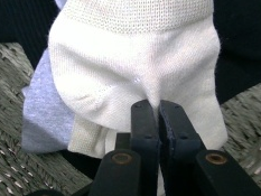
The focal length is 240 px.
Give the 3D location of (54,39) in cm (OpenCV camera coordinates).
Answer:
(-3.5, -2.7, 11.3)

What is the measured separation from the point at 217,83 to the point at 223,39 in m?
0.031

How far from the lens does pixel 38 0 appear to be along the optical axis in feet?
0.558

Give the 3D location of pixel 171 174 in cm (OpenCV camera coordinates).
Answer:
(1.3, 2.5, 7.8)

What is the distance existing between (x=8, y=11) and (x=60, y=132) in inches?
3.58

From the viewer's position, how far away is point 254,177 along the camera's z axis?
0.156m

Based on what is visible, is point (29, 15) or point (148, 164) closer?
point (148, 164)

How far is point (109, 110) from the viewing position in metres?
0.132

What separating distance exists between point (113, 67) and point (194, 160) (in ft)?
0.192

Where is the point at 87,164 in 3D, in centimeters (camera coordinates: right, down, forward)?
(-3.3, 5.2, 18.9)

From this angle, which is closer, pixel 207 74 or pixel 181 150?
pixel 181 150

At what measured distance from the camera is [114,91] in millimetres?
126

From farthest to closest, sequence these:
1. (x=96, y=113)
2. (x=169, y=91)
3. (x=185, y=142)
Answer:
(x=96, y=113) → (x=169, y=91) → (x=185, y=142)

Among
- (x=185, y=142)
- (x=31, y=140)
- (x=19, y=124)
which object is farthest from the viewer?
(x=19, y=124)

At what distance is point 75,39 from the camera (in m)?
0.110

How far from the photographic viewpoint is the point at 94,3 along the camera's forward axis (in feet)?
0.332

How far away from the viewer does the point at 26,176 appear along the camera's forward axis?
0.178 meters

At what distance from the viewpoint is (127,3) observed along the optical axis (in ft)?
0.321

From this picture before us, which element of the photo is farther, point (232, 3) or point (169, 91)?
point (232, 3)

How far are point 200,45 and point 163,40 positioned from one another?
0.73 inches

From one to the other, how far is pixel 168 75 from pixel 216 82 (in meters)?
0.083

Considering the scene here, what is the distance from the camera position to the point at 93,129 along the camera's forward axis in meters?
0.156

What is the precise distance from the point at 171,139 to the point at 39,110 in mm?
111
